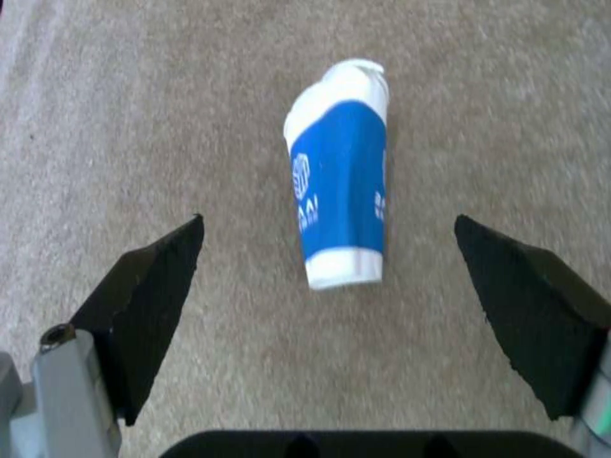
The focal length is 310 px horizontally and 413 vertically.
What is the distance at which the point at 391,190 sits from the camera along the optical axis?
0.28 metres

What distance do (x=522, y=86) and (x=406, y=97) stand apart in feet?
0.32

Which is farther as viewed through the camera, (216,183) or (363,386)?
(216,183)

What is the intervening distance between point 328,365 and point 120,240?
247mm

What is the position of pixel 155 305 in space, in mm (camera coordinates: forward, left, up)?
(92, 45, -17)

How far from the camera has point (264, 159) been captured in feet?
1.04

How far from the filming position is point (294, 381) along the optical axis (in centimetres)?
26.4

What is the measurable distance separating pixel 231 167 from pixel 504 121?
256 mm

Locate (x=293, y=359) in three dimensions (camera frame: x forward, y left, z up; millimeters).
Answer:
(268, 11, -85)

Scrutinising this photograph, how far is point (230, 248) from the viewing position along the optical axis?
30.8cm

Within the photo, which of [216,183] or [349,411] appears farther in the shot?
[216,183]

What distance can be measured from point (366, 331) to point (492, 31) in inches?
9.27

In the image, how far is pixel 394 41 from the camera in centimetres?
30.8

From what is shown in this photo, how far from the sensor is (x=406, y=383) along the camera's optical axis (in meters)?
0.24

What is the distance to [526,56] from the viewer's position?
0.27m

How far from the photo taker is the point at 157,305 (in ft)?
0.31
